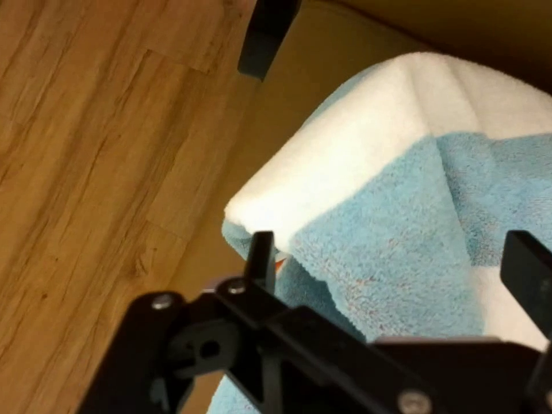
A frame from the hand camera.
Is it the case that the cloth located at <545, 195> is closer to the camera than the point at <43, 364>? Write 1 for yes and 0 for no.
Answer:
1
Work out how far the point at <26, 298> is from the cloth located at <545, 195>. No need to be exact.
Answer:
104 centimetres
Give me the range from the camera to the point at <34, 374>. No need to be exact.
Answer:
97 centimetres
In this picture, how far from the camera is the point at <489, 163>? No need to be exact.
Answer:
28 centimetres
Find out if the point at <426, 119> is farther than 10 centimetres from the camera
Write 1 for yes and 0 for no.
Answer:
1
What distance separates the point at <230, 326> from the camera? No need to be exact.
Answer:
11 centimetres
